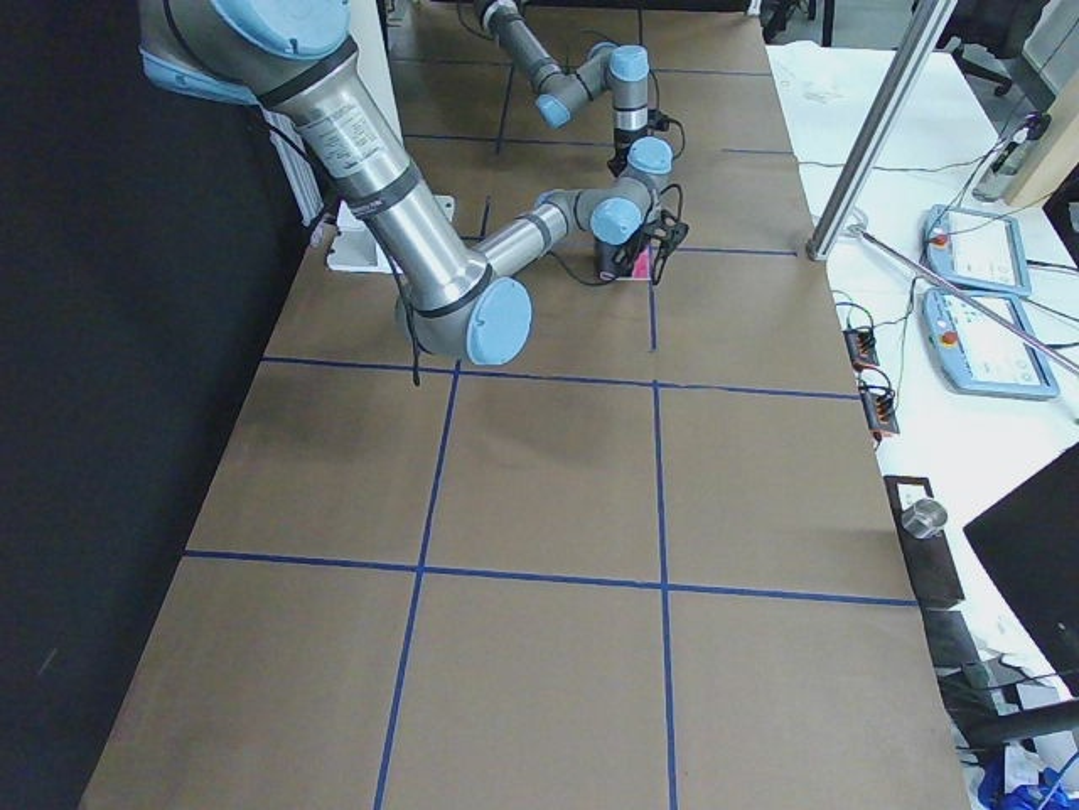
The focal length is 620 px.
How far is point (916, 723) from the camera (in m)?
0.891
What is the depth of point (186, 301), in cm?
113.1
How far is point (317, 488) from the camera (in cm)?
110.3
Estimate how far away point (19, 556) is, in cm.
80.3
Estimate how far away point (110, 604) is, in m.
1.010
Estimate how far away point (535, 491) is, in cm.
110.1
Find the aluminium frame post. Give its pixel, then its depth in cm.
(923, 32), 102.6 cm
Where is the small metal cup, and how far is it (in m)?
(926, 518), 1.080 m
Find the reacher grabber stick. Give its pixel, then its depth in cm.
(857, 221), 164.9 cm
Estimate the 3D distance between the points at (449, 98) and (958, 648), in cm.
178.8
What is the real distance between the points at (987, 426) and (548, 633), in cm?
102.6
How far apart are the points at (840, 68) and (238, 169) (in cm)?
197.4
